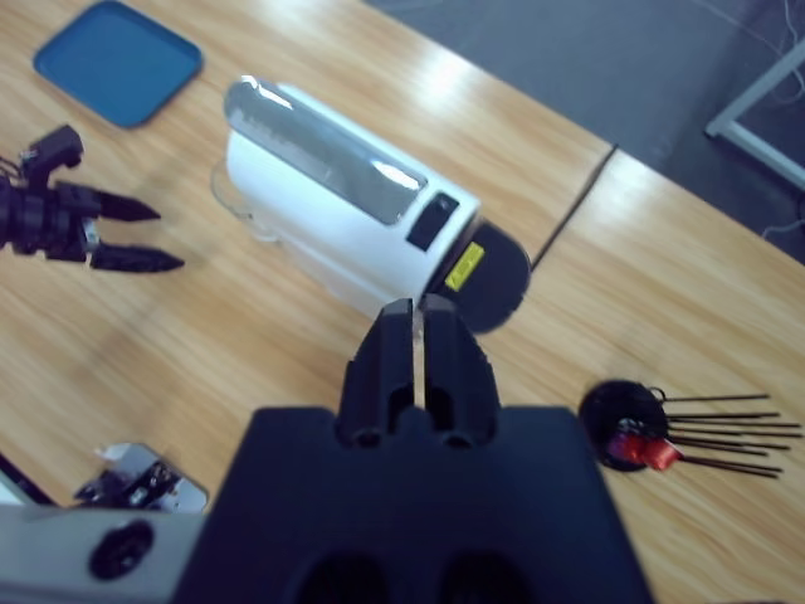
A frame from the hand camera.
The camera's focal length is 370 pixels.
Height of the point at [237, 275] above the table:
0 in
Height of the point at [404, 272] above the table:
8 in
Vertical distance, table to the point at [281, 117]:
9 in
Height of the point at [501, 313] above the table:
7 in
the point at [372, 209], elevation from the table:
9 in
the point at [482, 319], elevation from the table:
7 in
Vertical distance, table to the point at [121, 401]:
0 in
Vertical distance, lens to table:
18 in
